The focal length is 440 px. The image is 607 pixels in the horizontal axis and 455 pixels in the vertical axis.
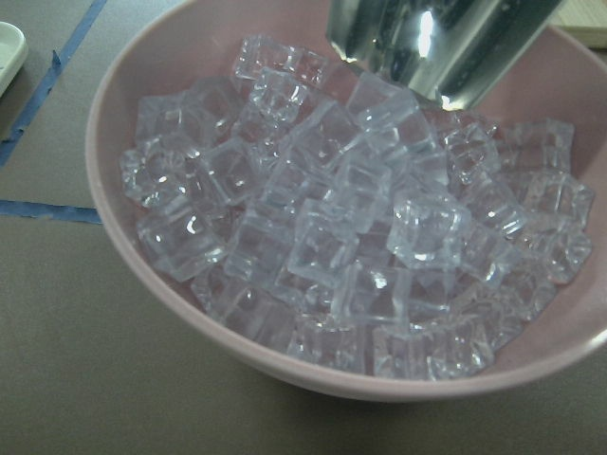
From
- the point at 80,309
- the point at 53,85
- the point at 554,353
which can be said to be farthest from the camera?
the point at 53,85

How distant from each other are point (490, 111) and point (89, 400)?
23.5 centimetres

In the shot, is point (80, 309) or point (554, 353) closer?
point (554, 353)

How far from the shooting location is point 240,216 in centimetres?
17.8

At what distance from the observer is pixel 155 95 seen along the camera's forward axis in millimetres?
187

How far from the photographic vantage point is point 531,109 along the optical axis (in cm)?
21.1

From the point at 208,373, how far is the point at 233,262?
0.06 metres

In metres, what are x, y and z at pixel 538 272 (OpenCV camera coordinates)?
(0.090, 0.016, 0.170)

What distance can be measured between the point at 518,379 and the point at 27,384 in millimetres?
194

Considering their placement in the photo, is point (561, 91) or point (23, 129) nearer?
point (561, 91)

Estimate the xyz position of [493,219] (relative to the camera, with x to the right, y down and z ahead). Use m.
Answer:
(0.080, -0.004, 0.186)

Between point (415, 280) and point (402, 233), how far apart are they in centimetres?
1.9

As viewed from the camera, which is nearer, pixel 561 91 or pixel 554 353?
pixel 554 353

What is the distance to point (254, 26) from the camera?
0.22 m

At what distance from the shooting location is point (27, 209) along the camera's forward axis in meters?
0.24

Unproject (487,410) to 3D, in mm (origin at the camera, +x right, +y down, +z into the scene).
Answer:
(81, 80, 195)

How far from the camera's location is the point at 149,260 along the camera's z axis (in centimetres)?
14.7

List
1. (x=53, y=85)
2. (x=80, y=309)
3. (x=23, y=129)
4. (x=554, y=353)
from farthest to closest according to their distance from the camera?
(x=53, y=85) → (x=23, y=129) → (x=80, y=309) → (x=554, y=353)

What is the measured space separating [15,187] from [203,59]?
0.14m

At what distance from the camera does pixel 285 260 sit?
6.69 inches

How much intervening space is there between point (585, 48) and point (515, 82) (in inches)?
1.29

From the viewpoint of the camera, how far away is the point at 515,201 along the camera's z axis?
0.623 ft

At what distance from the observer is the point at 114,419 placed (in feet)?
0.61
